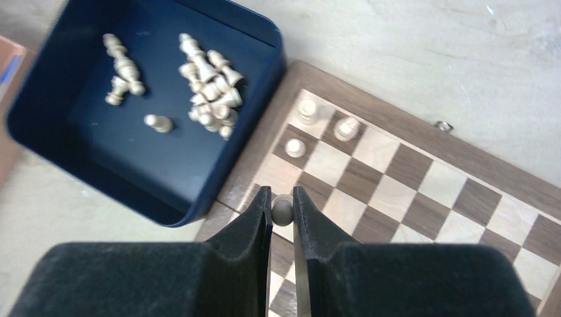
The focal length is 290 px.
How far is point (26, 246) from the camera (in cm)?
29.2
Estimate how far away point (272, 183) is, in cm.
24.8
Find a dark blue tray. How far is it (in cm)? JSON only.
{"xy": [160, 171], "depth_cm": 28.1}
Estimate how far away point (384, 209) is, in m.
0.239
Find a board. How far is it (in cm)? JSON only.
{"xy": [396, 194], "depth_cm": 23.9}
